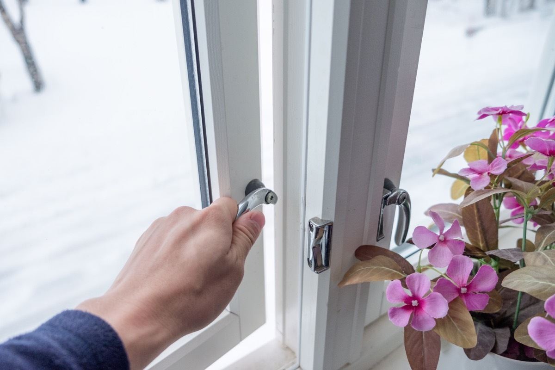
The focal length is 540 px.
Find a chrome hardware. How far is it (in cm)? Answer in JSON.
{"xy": [403, 211], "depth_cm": 72.1}
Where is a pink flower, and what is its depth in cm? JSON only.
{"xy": [465, 286], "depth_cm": 59.5}
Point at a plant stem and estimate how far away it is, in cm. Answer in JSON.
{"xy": [521, 265], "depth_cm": 67.2}
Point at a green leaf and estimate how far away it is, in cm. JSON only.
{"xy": [373, 271], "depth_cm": 63.5}
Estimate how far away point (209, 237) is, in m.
0.61
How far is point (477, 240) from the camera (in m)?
0.68
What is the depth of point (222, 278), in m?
0.62
